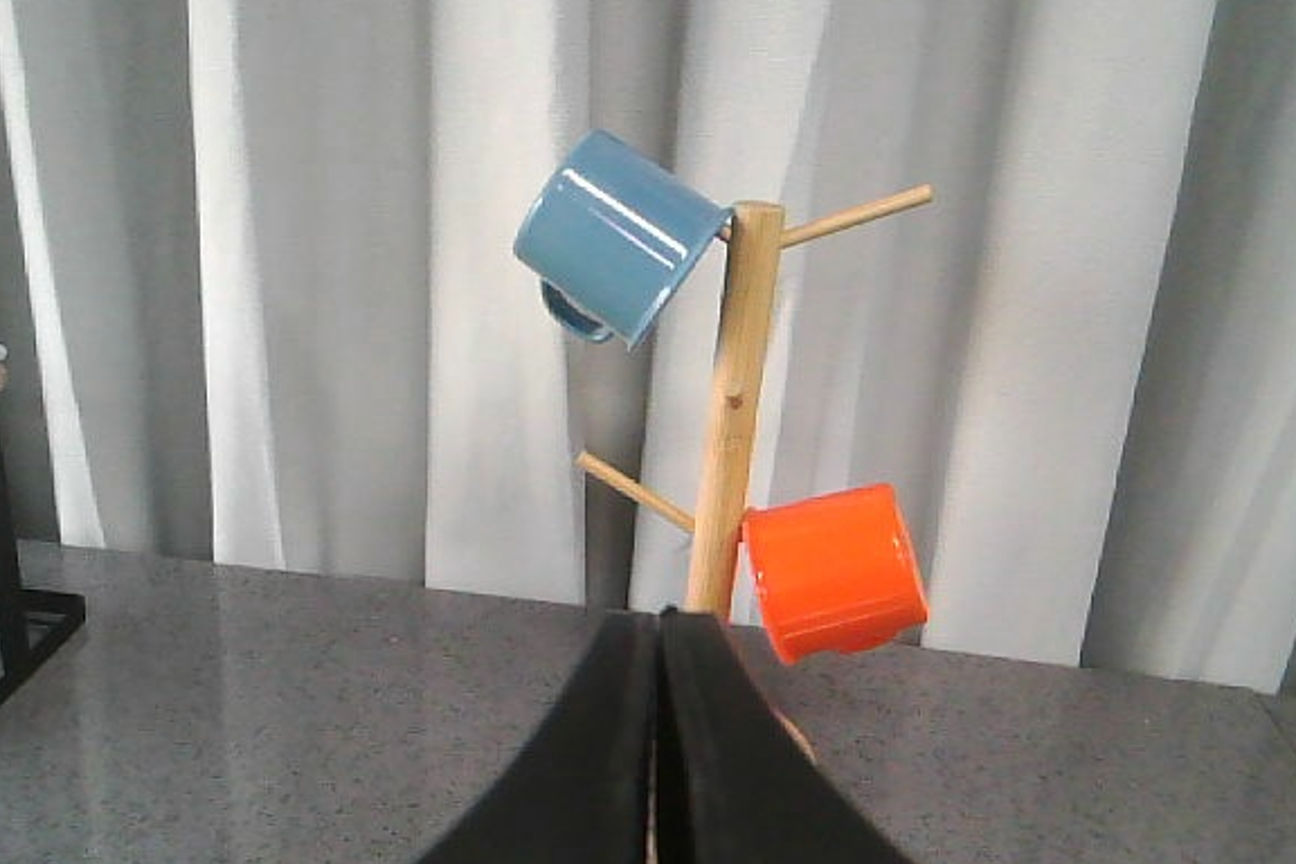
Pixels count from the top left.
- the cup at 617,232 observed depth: 44.3cm.
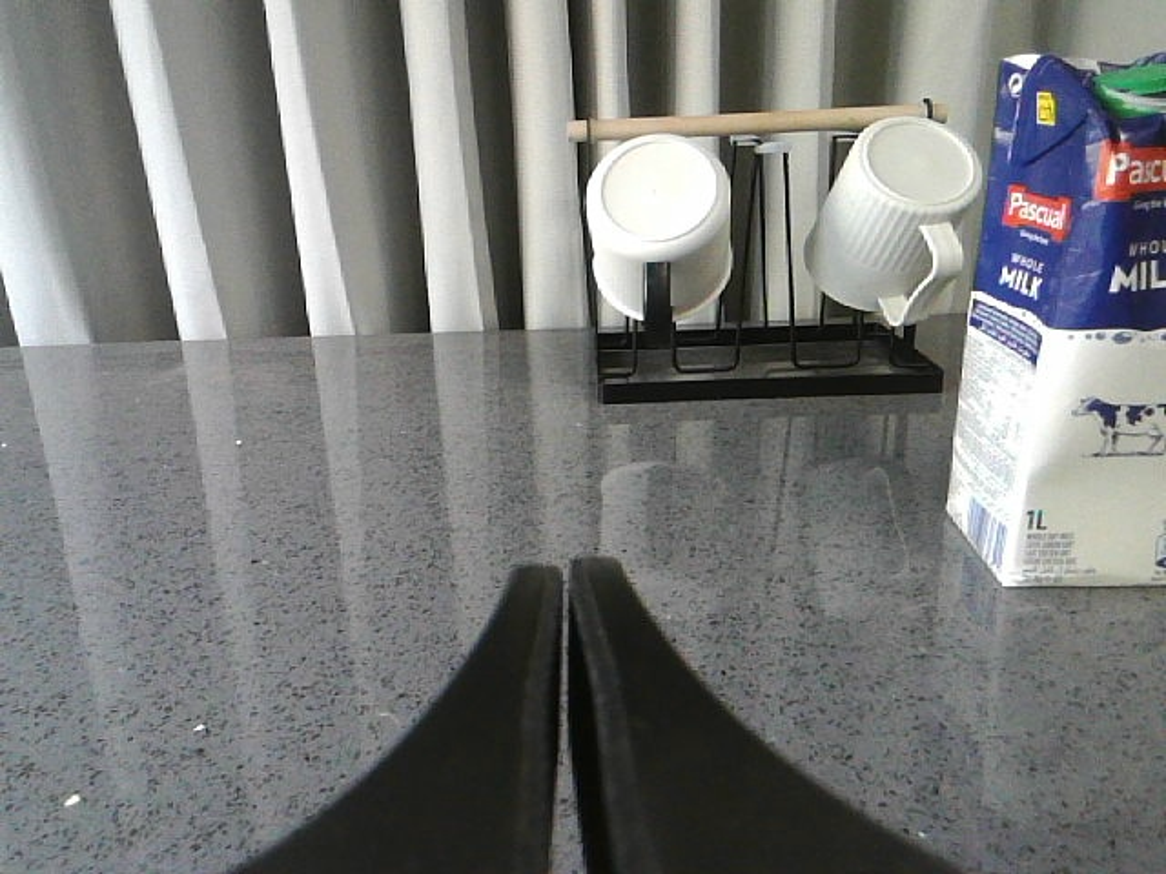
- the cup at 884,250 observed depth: 52.8cm.
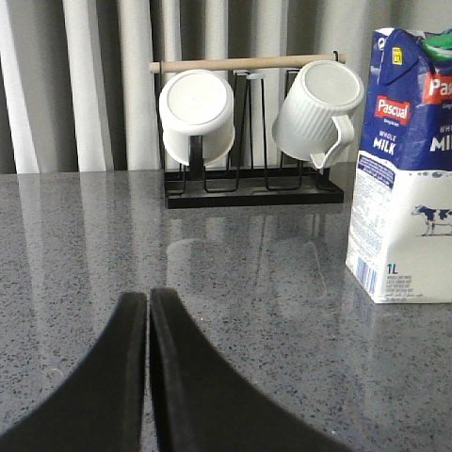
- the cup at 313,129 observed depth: 52.8cm.
